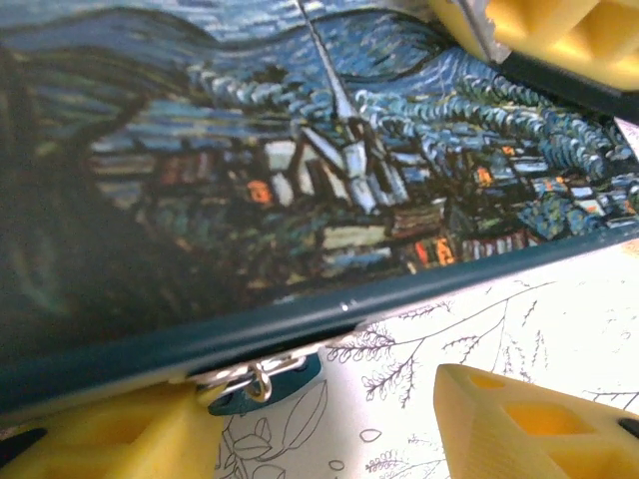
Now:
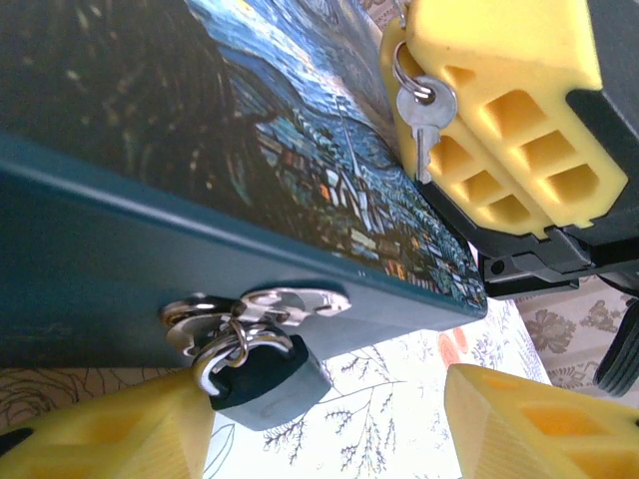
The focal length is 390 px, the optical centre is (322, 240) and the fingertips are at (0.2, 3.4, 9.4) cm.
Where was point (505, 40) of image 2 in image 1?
out of view
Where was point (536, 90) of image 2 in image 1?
out of view
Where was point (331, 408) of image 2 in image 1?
[450, 337]
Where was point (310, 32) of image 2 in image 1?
out of view
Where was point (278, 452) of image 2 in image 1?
[385, 398]
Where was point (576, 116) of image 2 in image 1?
out of view
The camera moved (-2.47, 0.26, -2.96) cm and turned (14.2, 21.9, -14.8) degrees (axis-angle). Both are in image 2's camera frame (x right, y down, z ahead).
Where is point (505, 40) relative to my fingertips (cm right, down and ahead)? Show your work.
In image 1: out of view, so can't triangulate
Depth by eye ≈ 7.5 cm
Right of the camera = (x − centre x) × depth ÷ focal length = (505 − 322) × 7.5 ÷ 390 = 3.5 cm
Down from the camera = (y − centre y) × depth ÷ focal length = (40 − 240) × 7.5 ÷ 390 = -3.8 cm
Offset = (right, down, depth) − fingertips = (3.5, -3.8, 7.5) − (0.2, 3.4, 9.4) = (3.3, -7.2, -1.9) cm
Would closing now pinch that exact spot? no
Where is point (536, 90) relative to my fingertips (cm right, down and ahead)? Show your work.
In image 1: out of view, so can't triangulate
Depth by eye ≈ 7.6 cm
Right of the camera = (x − centre x) × depth ÷ focal length = (536 − 322) × 7.6 ÷ 390 = 4.2 cm
Down from the camera = (y − centre y) × depth ÷ focal length = (90 − 240) × 7.6 ÷ 390 = -2.9 cm
Offset = (right, down, depth) − fingertips = (4.2, -2.9, 7.6) − (0.2, 3.4, 9.4) = (4.0, -6.3, -1.8) cm
Would closing now pinch that exact spot? no
